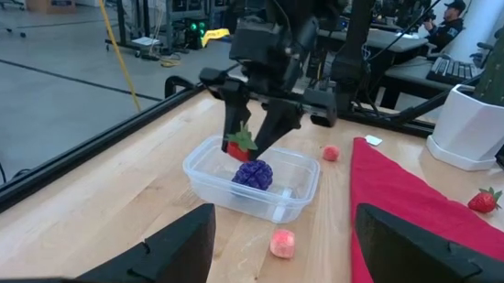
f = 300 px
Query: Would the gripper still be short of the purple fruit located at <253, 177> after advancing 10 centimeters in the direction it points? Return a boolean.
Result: True
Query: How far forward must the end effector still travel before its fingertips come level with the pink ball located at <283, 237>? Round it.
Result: ~19 centimeters
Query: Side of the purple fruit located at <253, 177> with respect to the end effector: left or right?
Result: Left
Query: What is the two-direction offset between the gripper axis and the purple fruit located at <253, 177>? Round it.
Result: 2 centimeters left, 9 centimeters down
